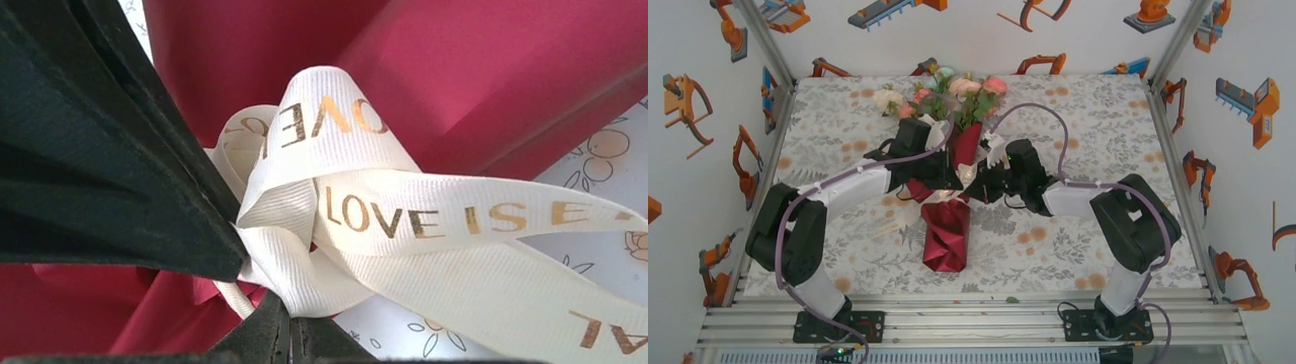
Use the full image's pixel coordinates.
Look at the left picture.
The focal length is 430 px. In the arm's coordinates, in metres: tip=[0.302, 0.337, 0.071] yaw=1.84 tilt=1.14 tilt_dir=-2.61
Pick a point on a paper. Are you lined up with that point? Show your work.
Paper: pixel (472, 59)
Going straight down, the gripper lands at: (293, 287)
Error right in the picture ≈ 0.066 m
Error up in the picture ≈ 0.050 m
Picture right, in the arm's axes = (cos(yaw), sin(yaw)) = (cos(1.84), sin(1.84)) = (-0.266, 0.964)
Picture up, in the arm's axes = (-sin(yaw), cos(yaw)) = (-0.964, -0.266)
Move = error right × picture right + error up × picture up = 0.066 × (-0.266, 0.964) + 0.050 × (-0.964, -0.266) = (-0.066, 0.050) m
Target = tip + move = (0.302, 0.337) + (-0.066, 0.050) = (0.236, 0.387) m
Distance to move = √((-0.066)² + 0.050²) = 0.083 m
Lined up (within 0.02 m)? 0.083 ≥ 0.02, so no
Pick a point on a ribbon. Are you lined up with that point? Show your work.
Ribbon: pixel (406, 221)
Going straight down, the gripper lands at: (293, 287)
Error right in the picture ≈ 0.050 m
Error up in the picture ≈ 0.011 m
Picture right, in the arm's axes = (cos(yaw), sin(yaw)) = (cos(1.84), sin(1.84)) = (-0.266, 0.964)
Picture up, in the arm's axes = (-sin(yaw), cos(yaw)) = (-0.964, -0.266)
Move = error right × picture right + error up × picture up = 0.050 × (-0.266, 0.964) + 0.011 × (-0.964, -0.266) = (-0.024, 0.045) m
Target = tip + move = (0.302, 0.337) + (-0.024, 0.045) = (0.278, 0.382) m
Distance to move = √((-0.024)² + 0.045²) = 0.051 m
Lined up (within 0.02 m)? 0.051 ≥ 0.02, so no
